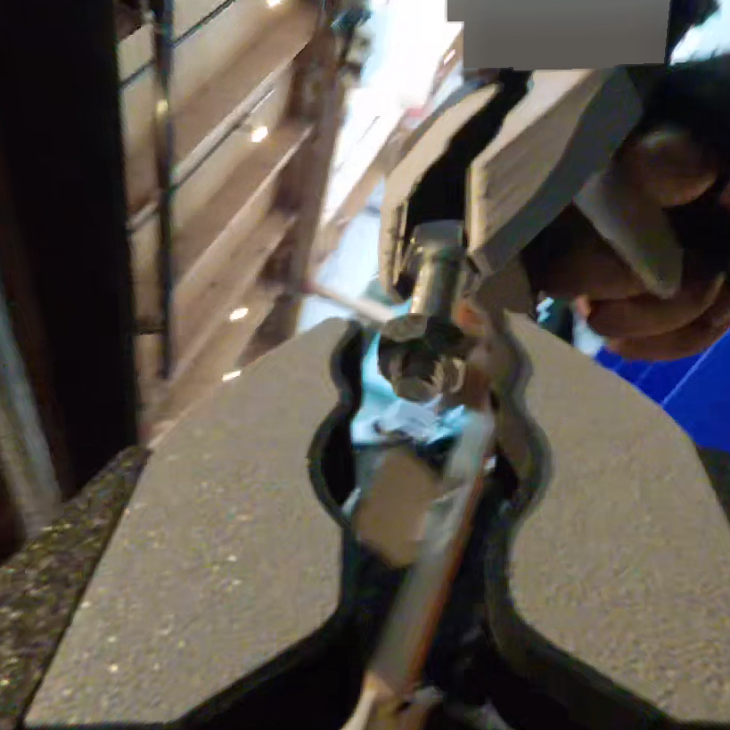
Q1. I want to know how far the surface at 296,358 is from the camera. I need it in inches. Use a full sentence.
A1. The camera sees the surface at 296,358 at a depth of 4.5 inches.

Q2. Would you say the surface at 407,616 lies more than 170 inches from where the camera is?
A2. nope

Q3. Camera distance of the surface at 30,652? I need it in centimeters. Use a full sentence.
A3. From the viewpoint of this photo, the surface at 30,652 is 7.0 centimeters away.

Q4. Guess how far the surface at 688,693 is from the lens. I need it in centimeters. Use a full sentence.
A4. The surface at 688,693 sits 6.3 centimeters from the camera.

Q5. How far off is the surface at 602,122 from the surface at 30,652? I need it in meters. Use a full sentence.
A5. Measured in 3D, the distance from the surface at 30,652 to the surface at 602,122 is 0.135 meters.

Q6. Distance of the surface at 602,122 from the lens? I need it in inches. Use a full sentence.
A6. Seen from the camera, the surface at 602,122 lies at a depth of 5.8 inches.

